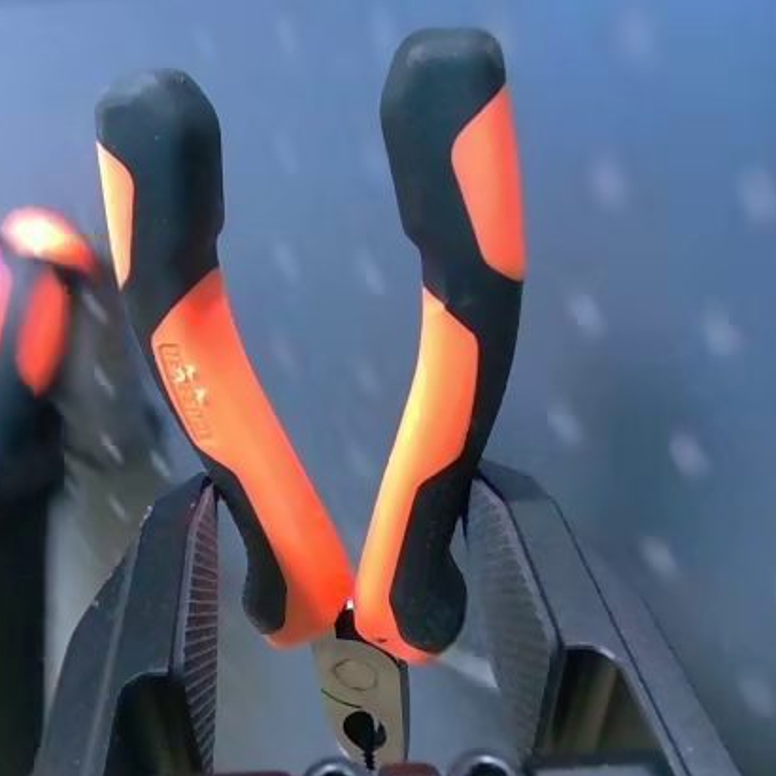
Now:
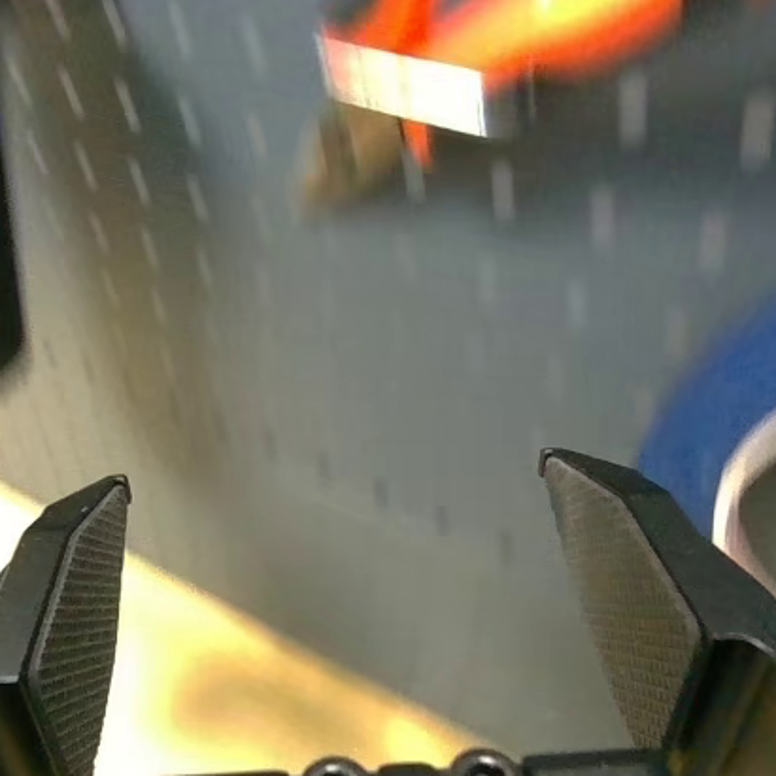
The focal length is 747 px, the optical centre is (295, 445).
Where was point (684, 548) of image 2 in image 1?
on the gripper
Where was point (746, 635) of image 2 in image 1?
on the gripper
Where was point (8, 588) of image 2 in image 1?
on the gripper
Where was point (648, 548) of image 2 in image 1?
on the gripper
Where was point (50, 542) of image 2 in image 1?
on the gripper
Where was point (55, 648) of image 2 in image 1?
on the gripper
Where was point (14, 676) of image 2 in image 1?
on the gripper
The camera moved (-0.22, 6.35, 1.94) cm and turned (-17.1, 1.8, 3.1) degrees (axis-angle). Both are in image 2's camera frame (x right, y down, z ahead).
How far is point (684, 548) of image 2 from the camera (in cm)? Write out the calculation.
Match in image 1: it moves with the camera, so can't triangulate
Depth by eye ≈ 9.3 cm
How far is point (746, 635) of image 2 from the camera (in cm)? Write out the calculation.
Match in image 1: it moves with the camera, so can't triangulate
Depth by eye ≈ 7.9 cm
